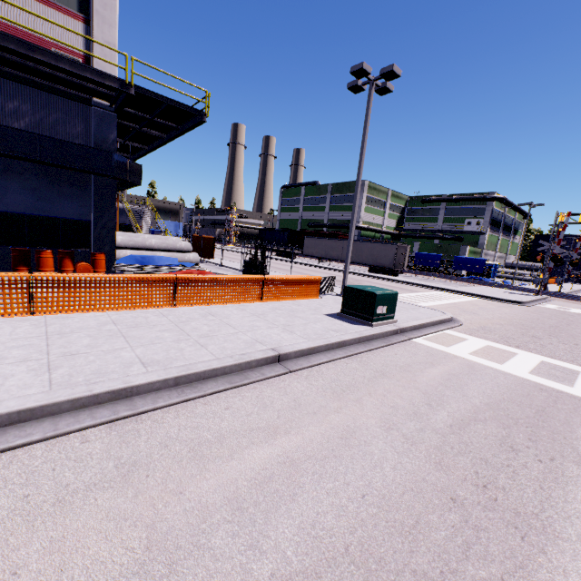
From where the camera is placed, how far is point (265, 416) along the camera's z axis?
4.41 metres

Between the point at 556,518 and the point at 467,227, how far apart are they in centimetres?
6141

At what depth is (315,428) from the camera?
4254mm

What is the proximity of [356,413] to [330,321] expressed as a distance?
4.71 meters

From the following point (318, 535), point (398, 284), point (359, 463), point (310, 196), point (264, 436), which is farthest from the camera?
point (310, 196)

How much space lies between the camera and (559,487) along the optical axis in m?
3.60

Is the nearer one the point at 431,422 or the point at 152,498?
the point at 152,498

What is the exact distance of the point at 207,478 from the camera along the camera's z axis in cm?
317

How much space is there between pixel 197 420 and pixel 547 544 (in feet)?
13.4

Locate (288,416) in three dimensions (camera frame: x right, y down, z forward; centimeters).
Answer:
(-3, 194, 447)

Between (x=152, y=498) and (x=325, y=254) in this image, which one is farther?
(x=325, y=254)

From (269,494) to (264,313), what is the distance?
659 cm

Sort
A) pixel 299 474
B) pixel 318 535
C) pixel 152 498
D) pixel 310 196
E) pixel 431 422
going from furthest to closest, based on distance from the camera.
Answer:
1. pixel 310 196
2. pixel 431 422
3. pixel 299 474
4. pixel 152 498
5. pixel 318 535

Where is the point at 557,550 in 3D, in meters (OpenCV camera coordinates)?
(2.57, 2.50, 2.79)

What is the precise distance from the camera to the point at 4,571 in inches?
85.0

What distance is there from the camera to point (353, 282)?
76.7 ft

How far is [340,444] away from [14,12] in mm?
18460

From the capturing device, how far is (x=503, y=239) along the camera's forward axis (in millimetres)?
59812

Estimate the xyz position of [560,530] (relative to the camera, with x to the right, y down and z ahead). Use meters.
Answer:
(2.80, 2.49, 3.01)

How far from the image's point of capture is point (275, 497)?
9.96ft

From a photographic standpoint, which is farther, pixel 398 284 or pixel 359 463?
pixel 398 284

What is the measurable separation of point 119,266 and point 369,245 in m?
26.7

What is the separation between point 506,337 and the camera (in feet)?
35.9
